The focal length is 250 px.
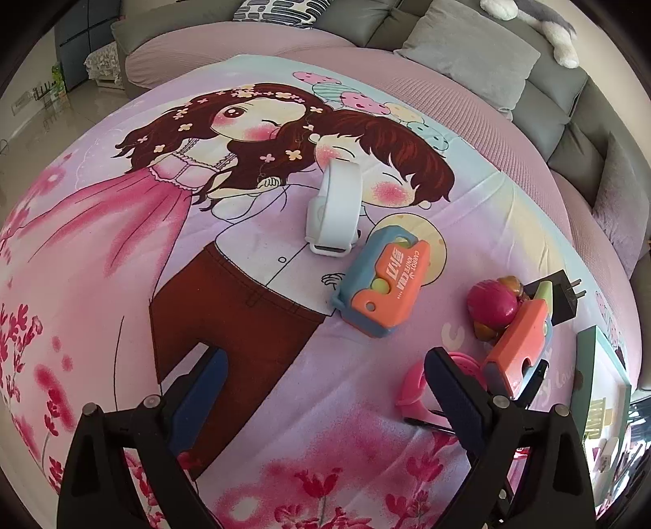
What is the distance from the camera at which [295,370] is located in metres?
0.12

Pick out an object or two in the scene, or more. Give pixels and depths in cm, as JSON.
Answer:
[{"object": "smaller orange-and-blue toy", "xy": [383, 281], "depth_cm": 13.3}, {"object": "white wristband", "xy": [336, 212], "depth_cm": 12.7}, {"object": "pink ball toy", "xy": [492, 307], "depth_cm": 13.3}]

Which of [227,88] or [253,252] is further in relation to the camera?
[227,88]

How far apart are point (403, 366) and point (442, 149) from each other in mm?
246

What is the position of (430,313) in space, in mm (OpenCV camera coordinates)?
(69, 21, 152)

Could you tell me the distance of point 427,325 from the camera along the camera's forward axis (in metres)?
0.15

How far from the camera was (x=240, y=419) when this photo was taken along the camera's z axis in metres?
0.10

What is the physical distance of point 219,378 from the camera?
9.8 cm

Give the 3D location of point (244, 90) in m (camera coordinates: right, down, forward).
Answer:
(-0.087, -0.208, 0.206)

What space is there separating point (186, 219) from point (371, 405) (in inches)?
6.11

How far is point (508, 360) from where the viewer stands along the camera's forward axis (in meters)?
0.11

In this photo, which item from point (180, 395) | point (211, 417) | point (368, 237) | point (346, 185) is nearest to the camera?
point (180, 395)

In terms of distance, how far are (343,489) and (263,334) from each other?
0.312ft

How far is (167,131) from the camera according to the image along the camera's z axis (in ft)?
0.54

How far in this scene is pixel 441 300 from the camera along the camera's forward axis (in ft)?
0.52

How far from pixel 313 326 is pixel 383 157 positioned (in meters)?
0.16

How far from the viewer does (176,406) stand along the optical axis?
64 millimetres
